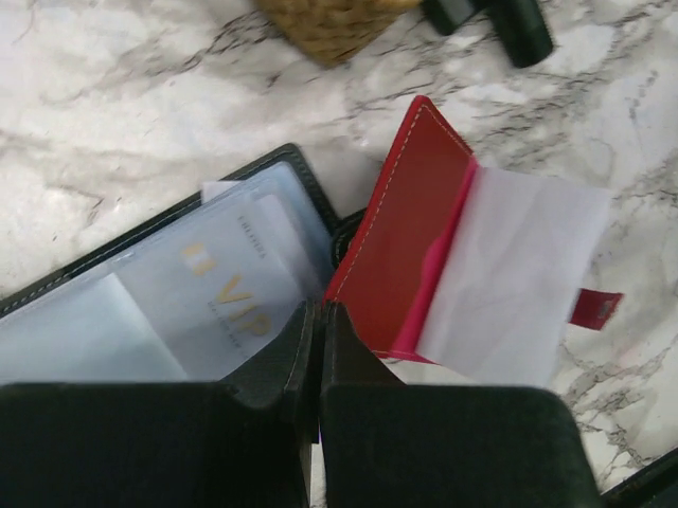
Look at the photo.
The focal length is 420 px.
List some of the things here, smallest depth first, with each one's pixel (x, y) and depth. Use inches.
- woven basket: [331, 32]; 5.9 in
- black card holder: [290, 153]; 6.9 in

